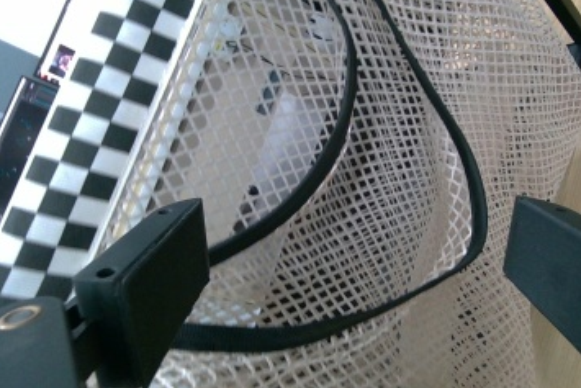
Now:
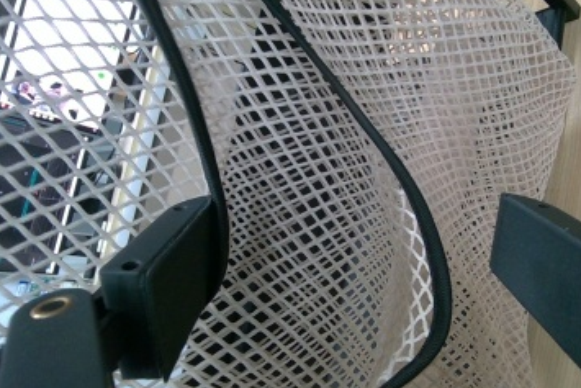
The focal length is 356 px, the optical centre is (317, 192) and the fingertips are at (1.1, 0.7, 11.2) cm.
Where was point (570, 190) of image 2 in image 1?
[575, 198]
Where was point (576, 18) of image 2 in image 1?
out of view
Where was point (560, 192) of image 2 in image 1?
[566, 198]
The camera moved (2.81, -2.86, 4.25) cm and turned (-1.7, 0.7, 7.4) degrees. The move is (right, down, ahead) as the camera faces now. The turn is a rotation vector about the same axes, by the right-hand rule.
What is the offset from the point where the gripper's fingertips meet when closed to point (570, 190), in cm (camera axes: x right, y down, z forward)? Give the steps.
Same point in image 1: (575, 198)
Lens distortion: small
Without the rotation = (575, 198) rotated by (1.7, -0.7, -7.4) degrees = (567, 155)
Parallax in y = 155 - 190 = -35 px
Pixels from centre = 155 - 192 = -37 px
Depth = (focal length * move down - pixels from centre * move ahead) / parallax = (356 * (-2.86) - (-37) * 4.25) / (-35) = (-1018.16 - (-157.25)) / (-35) = -860.91 / (-35) = 24.6 cm
Right of the camera ≈ 17.7 cm
Down from the camera ≈ -0.1 cm
From the fingertips = (right, down, depth) - fingertips = (17.7, -0.1, 24.6) - (1.1, 0.7, 11.2) = (16.6, -0.8, 13.4) cm
Would the fingertips close on that exact spot? no
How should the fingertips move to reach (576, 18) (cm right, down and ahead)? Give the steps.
Same point in image 1: out of view, so can't triangulate
Estimated depth ≈ 25.6 cm
Right of the camera ≈ 18.9 cm
Down from the camera ≈ -12.7 cm
From the fingertips = (right, down, depth) - fingertips = (18.9, -12.7, 25.6) - (1.1, 0.7, 11.2) = (17.8, -13.4, 14.4) cm
Would the fingertips close on that exact spot? no
